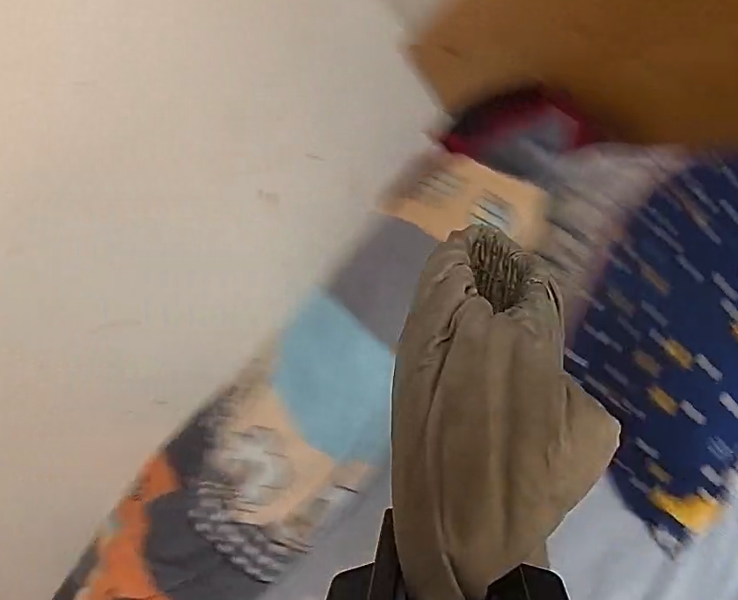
Is the camera more than 2 m away from the spot at 61,402? no
From the camera's viewpoint, is the spot at 528,120 closer in than the spot at 126,120? yes
From the camera, how far is the spot at 499,10? 0.725 m
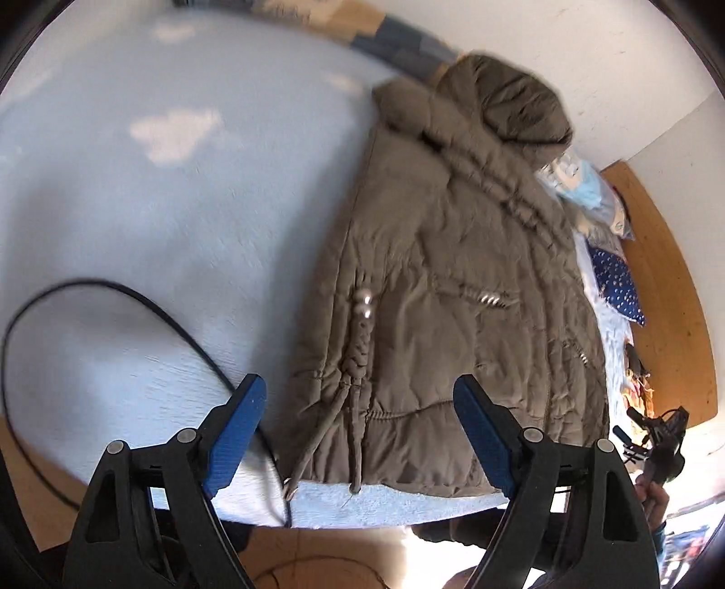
Is the camera more than 0.1 m away from the spot at 338,529? yes
From the camera's viewpoint, is the spot at 221,465 closer in than the spot at 447,103? yes
From the camera, how far is the spot at 501,107? 0.389 m
